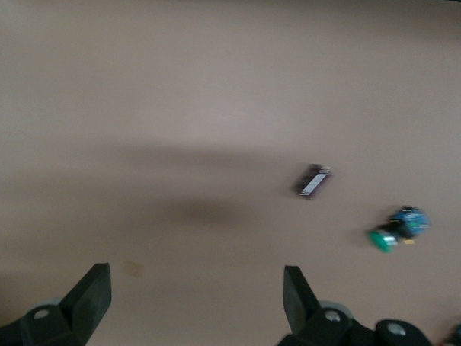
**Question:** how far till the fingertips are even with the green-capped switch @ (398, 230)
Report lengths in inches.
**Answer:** about 10.7in

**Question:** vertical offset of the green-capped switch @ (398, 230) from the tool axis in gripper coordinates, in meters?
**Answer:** down: 0.074m

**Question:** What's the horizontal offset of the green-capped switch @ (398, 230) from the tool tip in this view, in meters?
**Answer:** right: 0.288m

